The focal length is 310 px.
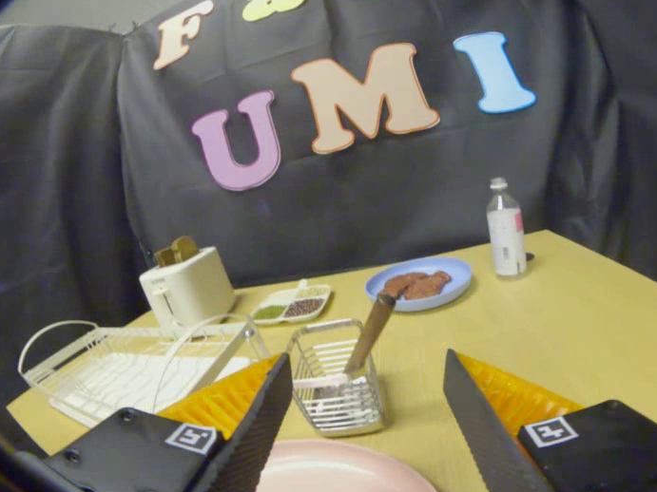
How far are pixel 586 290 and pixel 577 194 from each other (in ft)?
1.475

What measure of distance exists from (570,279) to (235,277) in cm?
95.5

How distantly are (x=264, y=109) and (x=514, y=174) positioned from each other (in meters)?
0.758

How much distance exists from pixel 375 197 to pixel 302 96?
0.413 meters

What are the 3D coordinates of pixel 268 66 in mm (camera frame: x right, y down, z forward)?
(-216, -656, 832)

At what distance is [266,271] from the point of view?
39.24 inches

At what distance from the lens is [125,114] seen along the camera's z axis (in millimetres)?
945

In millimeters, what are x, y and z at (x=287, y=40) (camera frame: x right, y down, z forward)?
(-164, -759, 796)

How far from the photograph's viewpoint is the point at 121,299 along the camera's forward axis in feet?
3.080

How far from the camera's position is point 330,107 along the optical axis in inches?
31.94

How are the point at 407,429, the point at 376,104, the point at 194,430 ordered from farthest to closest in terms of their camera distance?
1. the point at 376,104
2. the point at 407,429
3. the point at 194,430

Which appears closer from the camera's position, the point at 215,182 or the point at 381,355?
the point at 381,355

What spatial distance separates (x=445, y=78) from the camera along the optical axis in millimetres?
691

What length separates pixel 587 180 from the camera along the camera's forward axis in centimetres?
60.0

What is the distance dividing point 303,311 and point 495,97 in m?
0.763

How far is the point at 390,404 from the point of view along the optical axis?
27.1cm

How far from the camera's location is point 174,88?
36.26 inches

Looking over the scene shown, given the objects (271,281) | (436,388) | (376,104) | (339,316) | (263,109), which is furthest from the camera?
(271,281)

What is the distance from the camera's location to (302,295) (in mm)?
659

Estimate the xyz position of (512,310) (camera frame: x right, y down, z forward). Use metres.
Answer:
(0.260, 0.108, 0.381)

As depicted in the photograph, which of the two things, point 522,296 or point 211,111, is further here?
point 211,111

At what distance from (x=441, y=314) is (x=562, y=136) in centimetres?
64.3
